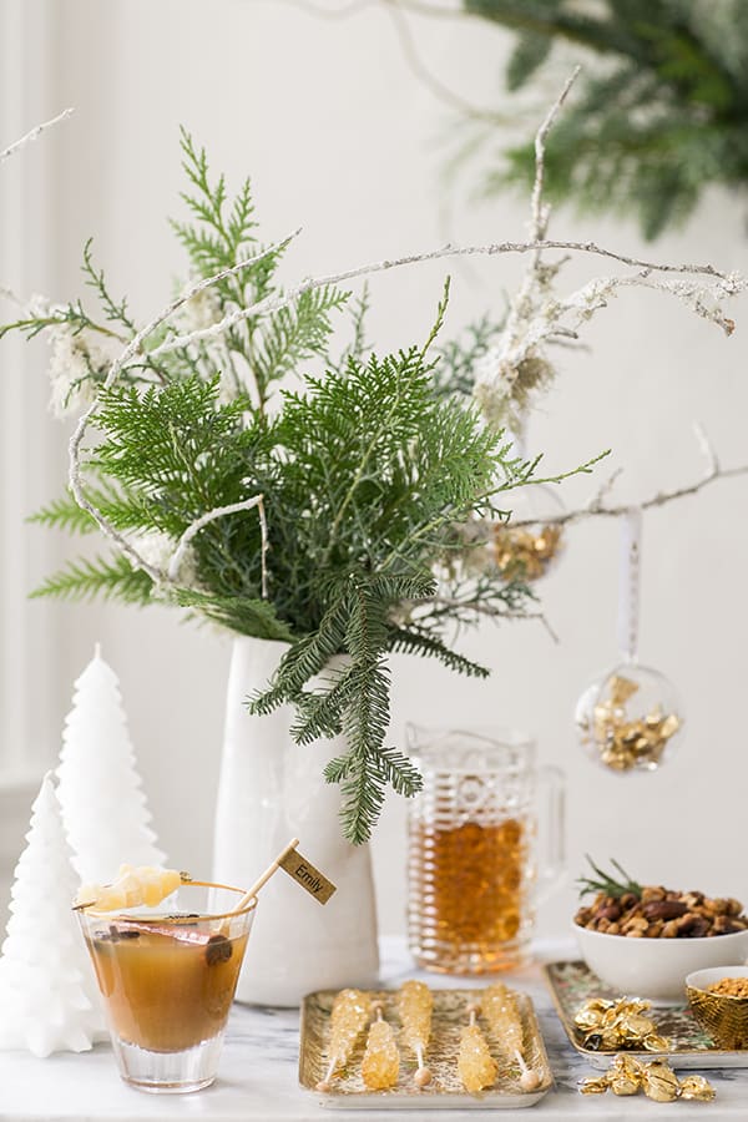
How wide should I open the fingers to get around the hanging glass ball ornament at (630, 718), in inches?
2.7 in or so.

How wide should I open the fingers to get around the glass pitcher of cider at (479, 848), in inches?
3.7 in or so.

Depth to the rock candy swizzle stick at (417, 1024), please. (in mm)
1140 mm, roughly.

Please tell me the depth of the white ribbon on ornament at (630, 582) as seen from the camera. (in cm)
Roughly 131.0 cm from the viewpoint.

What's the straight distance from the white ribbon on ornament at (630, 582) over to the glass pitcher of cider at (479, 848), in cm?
I'd say 19.7 cm.

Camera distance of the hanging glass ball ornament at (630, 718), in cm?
Approximately 128.7 cm.

